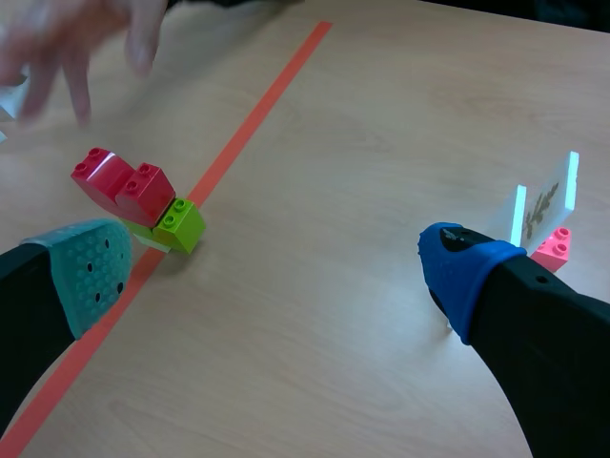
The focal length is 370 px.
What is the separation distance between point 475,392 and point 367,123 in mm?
291

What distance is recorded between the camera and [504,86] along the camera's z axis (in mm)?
443

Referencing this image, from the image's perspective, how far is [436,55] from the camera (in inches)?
18.91

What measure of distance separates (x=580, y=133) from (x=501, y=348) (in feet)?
1.38

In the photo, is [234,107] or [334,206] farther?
[234,107]

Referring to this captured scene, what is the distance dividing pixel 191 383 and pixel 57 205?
252 millimetres

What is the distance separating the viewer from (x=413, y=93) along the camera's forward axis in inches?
17.59

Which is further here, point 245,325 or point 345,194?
point 345,194

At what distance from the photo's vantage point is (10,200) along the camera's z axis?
40.3cm

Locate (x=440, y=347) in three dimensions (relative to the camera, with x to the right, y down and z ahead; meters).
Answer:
(0.104, 0.096, 0.296)

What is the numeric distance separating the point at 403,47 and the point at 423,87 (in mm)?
83

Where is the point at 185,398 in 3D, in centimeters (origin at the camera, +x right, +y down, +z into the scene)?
(-9.8, 13.4, 29.0)

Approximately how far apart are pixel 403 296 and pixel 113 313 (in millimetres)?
256

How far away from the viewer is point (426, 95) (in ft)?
1.46

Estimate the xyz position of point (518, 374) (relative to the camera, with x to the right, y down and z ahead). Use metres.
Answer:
(0.045, 0.032, 0.080)

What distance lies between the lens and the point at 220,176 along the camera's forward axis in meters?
0.40

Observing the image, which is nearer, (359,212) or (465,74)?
(359,212)

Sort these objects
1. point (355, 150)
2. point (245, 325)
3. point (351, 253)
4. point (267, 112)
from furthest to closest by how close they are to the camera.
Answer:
1. point (267, 112)
2. point (355, 150)
3. point (351, 253)
4. point (245, 325)

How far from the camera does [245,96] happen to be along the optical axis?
1.528 feet

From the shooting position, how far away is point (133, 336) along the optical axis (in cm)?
31.9

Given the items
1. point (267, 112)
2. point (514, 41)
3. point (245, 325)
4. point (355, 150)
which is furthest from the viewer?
point (514, 41)

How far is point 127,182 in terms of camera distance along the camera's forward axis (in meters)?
0.28

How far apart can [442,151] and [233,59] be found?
0.31 meters
